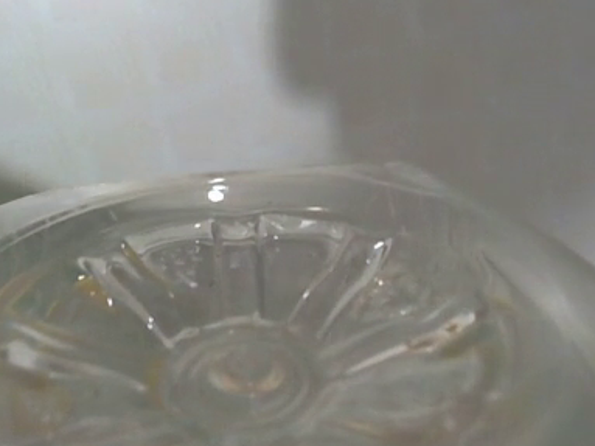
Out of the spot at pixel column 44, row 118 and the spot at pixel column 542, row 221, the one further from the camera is the spot at pixel column 542, row 221.
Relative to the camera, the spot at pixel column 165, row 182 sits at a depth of 13.9 inches.
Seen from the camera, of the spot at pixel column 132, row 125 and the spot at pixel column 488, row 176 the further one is the spot at pixel column 488, row 176.
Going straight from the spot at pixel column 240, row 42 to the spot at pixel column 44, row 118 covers 4.5 inches.
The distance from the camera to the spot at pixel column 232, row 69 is 12.8 inches.
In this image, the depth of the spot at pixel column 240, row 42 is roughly 12.5 inches.
